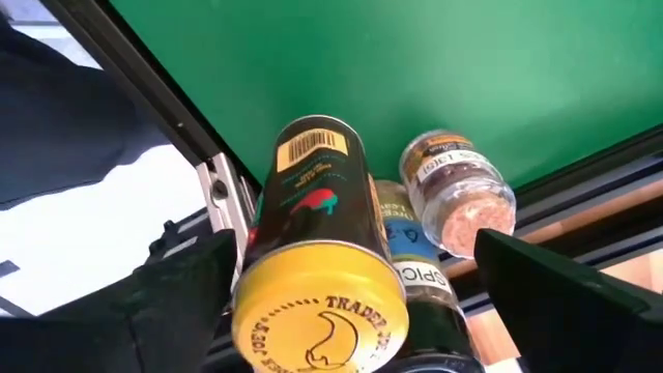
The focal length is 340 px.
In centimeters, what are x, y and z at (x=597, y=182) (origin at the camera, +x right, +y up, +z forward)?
(14.9, 0.1, 18.6)

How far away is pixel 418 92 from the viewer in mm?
165

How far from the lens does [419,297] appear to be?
13.4cm

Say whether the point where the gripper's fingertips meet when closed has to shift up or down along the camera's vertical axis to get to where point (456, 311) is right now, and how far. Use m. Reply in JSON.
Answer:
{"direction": "down", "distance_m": 0.033}

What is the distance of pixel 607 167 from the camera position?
0.184 meters

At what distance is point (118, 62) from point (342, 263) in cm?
14.2

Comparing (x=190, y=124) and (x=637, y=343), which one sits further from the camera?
(x=190, y=124)

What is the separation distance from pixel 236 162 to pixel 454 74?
123mm

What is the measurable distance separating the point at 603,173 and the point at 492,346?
161mm

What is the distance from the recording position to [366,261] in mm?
79

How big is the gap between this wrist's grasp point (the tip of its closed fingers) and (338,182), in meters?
0.022

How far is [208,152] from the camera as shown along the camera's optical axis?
179 millimetres

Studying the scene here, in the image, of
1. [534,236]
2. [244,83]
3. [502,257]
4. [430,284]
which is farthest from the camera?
[534,236]

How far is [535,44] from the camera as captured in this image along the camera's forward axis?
15.2cm

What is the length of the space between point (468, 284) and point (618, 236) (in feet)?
0.311

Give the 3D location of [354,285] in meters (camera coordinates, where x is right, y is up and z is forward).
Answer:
(0.005, -0.022, 0.073)

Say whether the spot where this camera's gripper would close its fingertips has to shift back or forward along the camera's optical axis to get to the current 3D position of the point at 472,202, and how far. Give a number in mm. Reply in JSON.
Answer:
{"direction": "forward", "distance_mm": 21}

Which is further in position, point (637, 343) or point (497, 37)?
point (497, 37)

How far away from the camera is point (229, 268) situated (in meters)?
0.094

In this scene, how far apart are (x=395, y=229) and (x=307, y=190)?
0.071 meters

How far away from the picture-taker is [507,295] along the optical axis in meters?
0.095

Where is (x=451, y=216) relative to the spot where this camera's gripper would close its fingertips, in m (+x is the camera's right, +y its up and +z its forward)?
(0.037, 0.006, 0.023)

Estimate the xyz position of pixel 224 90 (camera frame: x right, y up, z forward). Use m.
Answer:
(-0.051, 0.045, 0.162)

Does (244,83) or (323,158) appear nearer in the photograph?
(323,158)

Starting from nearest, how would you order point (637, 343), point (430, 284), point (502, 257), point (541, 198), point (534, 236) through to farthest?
point (637, 343)
point (502, 257)
point (430, 284)
point (541, 198)
point (534, 236)

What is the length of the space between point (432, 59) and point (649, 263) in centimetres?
20.4

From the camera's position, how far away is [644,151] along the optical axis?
17.9 centimetres
